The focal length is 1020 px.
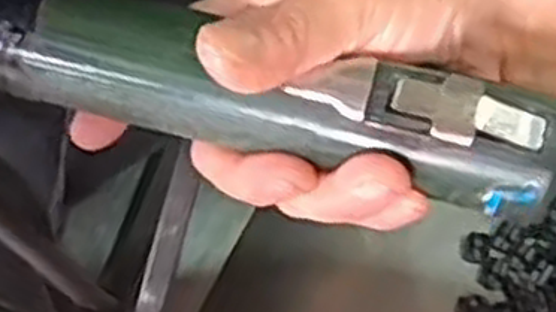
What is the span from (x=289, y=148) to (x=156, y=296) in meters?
0.312

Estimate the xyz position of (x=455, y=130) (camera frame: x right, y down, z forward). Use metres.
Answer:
(0.050, -0.007, 0.290)

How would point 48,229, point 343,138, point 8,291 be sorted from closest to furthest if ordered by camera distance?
point 343,138, point 48,229, point 8,291

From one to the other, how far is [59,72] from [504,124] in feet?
0.454

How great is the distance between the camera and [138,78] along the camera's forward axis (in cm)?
32.0

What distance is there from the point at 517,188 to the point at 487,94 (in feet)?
0.101

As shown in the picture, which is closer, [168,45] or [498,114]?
[498,114]

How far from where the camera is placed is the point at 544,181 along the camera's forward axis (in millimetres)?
299

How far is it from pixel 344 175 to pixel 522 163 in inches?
2.03

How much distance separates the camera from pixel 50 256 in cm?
55.7

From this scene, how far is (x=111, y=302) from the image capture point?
584mm

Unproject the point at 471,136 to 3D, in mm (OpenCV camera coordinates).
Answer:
(55, -6, 289)

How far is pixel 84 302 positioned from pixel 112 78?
280 millimetres

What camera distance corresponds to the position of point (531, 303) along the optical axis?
63.1 centimetres

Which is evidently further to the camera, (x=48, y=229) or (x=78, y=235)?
(x=78, y=235)

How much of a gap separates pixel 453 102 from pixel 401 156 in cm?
2.5

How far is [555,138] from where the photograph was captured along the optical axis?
295 mm

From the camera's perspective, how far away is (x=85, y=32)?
32.1cm

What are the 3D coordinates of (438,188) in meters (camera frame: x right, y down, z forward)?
(0.049, 0.010, 0.311)

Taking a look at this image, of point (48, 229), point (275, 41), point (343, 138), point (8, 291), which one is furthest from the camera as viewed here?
point (8, 291)

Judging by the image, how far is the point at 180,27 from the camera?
32.1cm

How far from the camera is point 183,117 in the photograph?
0.319m
